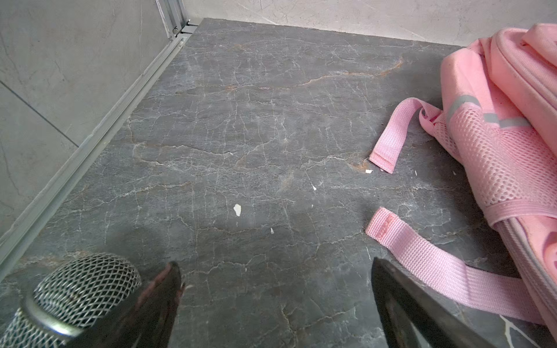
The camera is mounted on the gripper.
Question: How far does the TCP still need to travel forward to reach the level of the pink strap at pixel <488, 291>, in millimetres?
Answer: around 23mm

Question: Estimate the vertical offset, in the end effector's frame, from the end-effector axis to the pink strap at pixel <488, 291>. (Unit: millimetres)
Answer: down: 46mm

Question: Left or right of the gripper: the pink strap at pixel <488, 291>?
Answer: right

